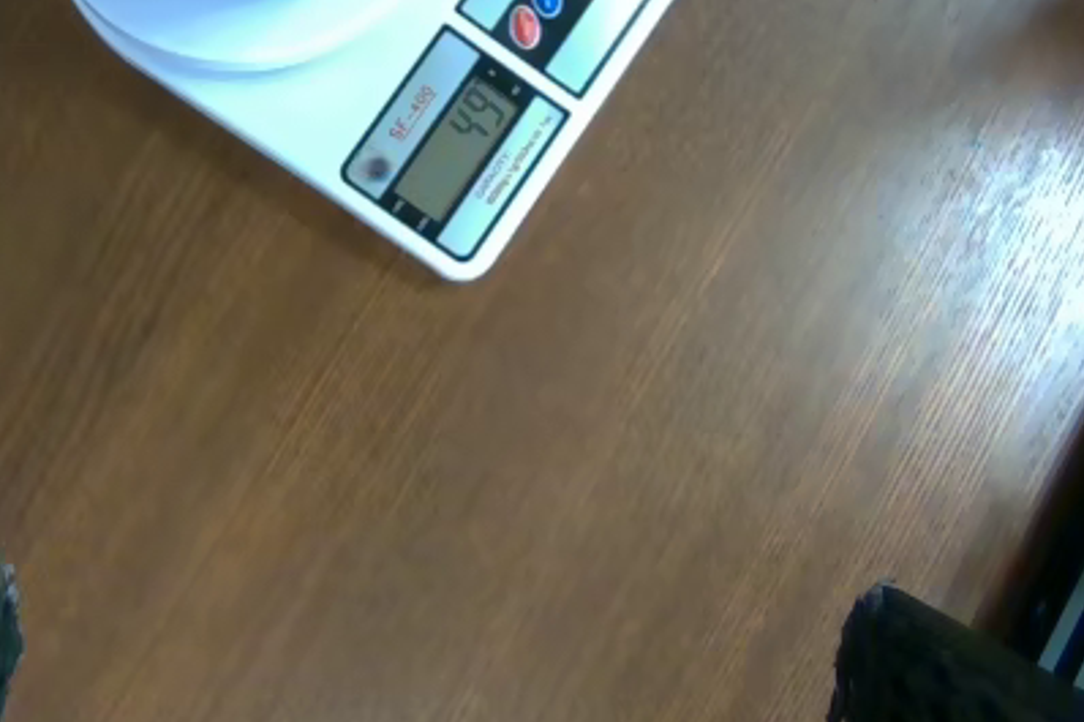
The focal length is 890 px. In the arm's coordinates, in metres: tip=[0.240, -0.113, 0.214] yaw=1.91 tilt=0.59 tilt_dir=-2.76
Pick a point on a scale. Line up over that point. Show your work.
Scale: pixel (415, 69)
Going straight down, the gripper lands at: (456, 494)
Gap right in the picture ≈ -0.015 m
Gap up in the picture ≈ 0.150 m
Picture right, in the arm's axes = (cos(yaw), sin(yaw)) = (cos(1.91), sin(1.91)) = (-0.333, 0.943)
Picture up, in the arm's axes = (-sin(yaw), cos(yaw)) = (-0.943, -0.333)
Move = gap right × picture right + gap up × picture up = -0.015 × (-0.333, 0.943) + 0.150 × (-0.943, -0.333) = (-0.136, -0.064) m
New position = tip + move = (0.240, -0.113) + (-0.136, -0.064) = (0.104, -0.177) m
Length of the move = √((-0.136)² + (-0.064)²) = 0.150 m
Lined up before the move (within 0.02 m)? 0.150 ≥ 0.02, so no
